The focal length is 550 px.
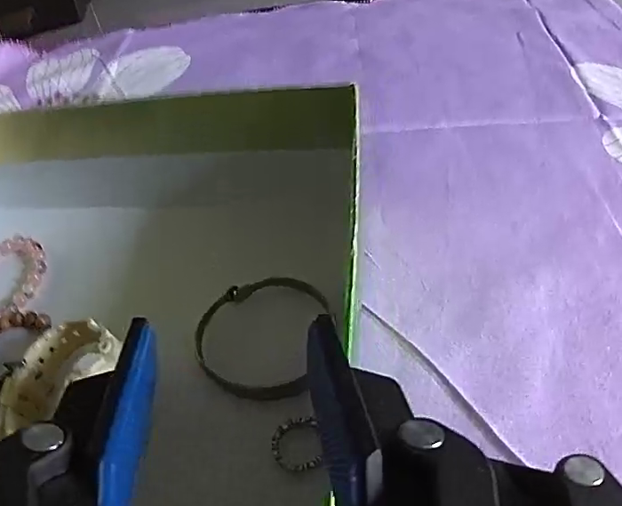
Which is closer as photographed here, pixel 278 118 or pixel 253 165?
pixel 278 118

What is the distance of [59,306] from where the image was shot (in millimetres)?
254

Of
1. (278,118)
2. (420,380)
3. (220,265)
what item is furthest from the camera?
(220,265)

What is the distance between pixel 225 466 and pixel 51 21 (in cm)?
173.8

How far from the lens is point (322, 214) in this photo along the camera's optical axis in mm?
275

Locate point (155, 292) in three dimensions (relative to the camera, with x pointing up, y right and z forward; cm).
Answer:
(-1.9, -7.4, 25.5)

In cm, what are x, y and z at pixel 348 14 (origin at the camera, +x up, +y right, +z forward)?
(19.6, 3.5, 42.4)

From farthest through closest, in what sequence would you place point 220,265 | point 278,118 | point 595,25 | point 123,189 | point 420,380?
1. point 595,25
2. point 123,189
3. point 220,265
4. point 278,118
5. point 420,380

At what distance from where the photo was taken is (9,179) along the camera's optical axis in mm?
285

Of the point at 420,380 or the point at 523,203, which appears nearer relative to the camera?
the point at 420,380

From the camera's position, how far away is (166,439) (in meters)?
0.205

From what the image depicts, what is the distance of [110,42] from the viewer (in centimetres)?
43.9

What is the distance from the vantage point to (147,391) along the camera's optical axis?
0.341 feet

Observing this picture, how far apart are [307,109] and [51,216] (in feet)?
0.554

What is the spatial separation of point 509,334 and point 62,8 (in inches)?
67.89

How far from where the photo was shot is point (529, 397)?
204mm

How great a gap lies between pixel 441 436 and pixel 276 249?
189mm

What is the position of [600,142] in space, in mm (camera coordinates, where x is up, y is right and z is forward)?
(61, 178, 295)

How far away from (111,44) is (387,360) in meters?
0.374

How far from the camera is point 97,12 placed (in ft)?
5.168

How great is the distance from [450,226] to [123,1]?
170.5 centimetres

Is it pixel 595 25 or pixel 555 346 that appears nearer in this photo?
pixel 555 346

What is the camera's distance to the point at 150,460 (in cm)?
20.0
